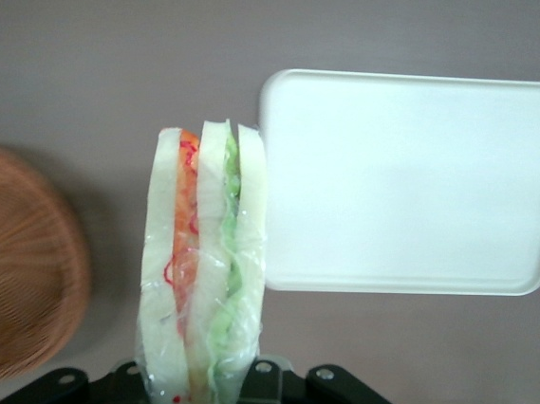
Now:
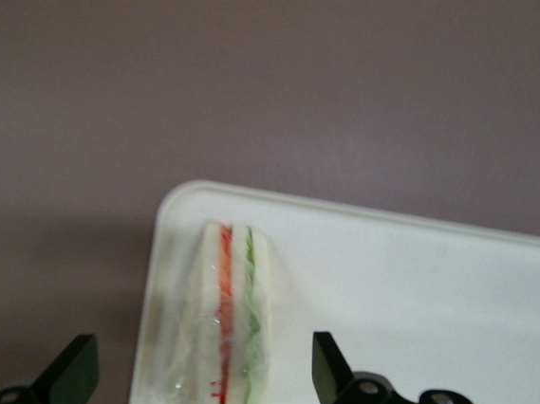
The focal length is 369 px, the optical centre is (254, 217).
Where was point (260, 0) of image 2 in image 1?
out of view
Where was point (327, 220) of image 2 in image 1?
[378, 90]
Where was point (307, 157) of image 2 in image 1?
[362, 46]
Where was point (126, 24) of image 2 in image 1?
out of view
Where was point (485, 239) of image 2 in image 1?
[487, 90]
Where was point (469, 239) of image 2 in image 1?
[476, 91]
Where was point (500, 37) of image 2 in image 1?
out of view
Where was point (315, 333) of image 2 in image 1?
on the gripper
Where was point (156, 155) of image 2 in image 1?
[257, 57]
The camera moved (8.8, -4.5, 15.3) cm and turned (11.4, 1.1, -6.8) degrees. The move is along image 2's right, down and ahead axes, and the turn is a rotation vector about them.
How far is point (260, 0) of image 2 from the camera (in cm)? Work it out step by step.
Match in image 1: out of view, so can't triangulate
Depth by eye ~ 28.5 cm
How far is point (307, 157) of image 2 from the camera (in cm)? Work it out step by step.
Match in image 1: (362, 46)
Lens distortion: small
With the camera's turn undone = (362, 46) rotated by (-11.4, -1.1, 6.8) degrees = (362, 141)
Parallax in x = 362 - 307 = 55 px
Pixels from centre = 362 - 254 = 108 px
Depth = (focal length * move right - pixels from centre * move ahead) / parallax = (369 * 8.8 - 108 * 15.3) / 55 = (3247.2 - 1652.4) / 55 = 1594.8 / 55 = 29.0 cm
